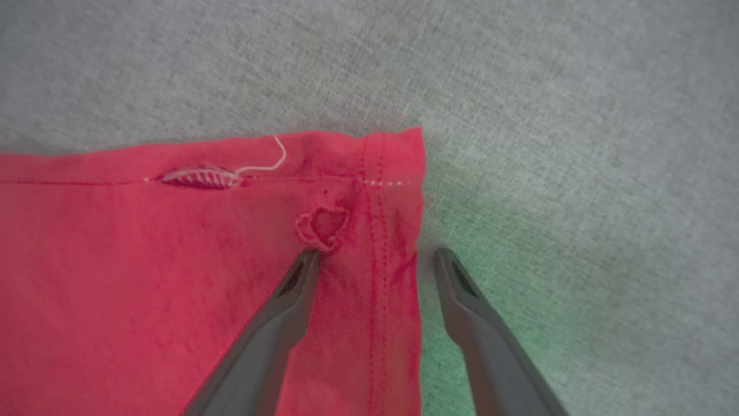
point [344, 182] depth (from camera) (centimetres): 9
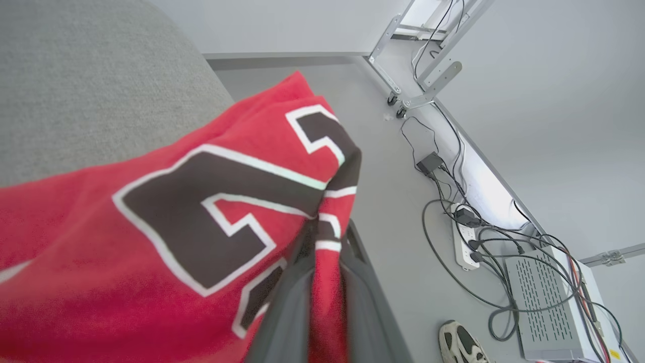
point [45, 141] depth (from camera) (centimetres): 16
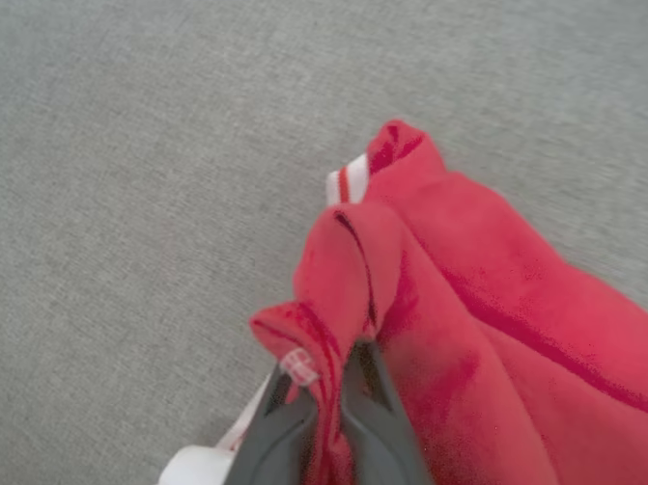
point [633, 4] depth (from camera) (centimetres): 18
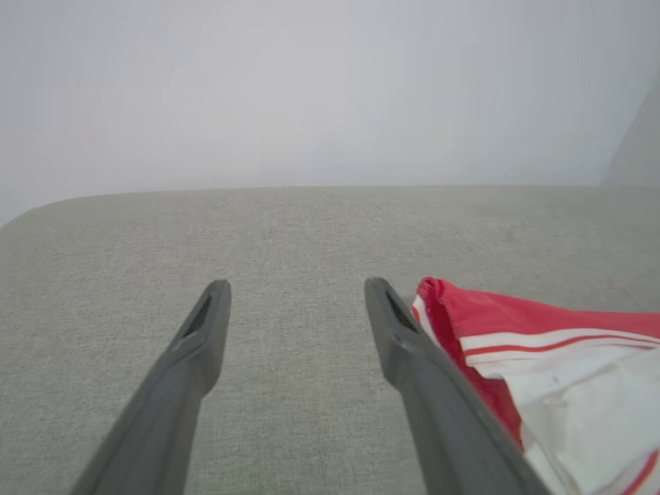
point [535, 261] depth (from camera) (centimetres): 32
